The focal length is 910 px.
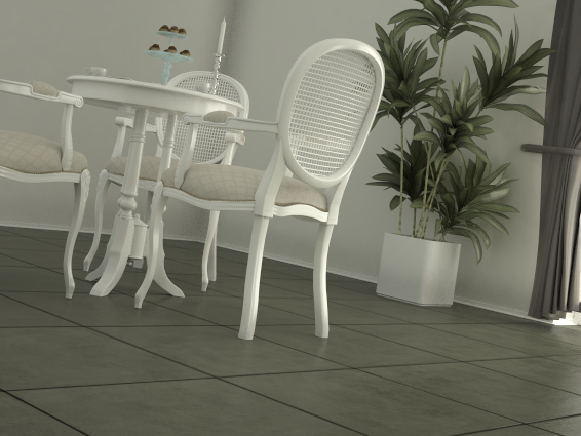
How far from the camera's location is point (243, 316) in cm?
308

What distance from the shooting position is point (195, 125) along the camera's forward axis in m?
3.24

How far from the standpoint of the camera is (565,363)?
3.65 meters

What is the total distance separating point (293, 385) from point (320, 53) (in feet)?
3.68

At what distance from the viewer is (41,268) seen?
13.3 ft

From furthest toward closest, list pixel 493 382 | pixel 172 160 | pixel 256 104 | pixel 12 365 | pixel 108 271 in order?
pixel 256 104, pixel 172 160, pixel 108 271, pixel 493 382, pixel 12 365

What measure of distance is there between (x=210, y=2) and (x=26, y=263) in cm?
332

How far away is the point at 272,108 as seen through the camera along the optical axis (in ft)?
21.8

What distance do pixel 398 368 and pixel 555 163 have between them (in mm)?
2273

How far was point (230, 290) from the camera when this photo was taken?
4.31 meters

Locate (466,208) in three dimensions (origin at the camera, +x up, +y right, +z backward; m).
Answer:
(0.05, 0.99, -5.13)

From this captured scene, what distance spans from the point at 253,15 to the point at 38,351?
4.86 metres

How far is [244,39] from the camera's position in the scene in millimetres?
6910

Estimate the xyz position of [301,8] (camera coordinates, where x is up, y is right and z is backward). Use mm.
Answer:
(1529, 79, -6526)

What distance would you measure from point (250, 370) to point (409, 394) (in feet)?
1.47

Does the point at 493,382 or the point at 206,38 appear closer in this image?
the point at 493,382

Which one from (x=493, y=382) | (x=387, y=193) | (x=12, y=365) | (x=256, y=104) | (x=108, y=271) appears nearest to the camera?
(x=12, y=365)

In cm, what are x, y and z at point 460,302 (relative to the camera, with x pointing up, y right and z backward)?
(-49, 101, -543)

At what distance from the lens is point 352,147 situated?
3320 mm

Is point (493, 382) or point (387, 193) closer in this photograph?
point (493, 382)

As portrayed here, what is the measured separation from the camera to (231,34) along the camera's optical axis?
7.02m

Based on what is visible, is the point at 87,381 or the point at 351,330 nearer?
the point at 87,381

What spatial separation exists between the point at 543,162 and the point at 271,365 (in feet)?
9.12
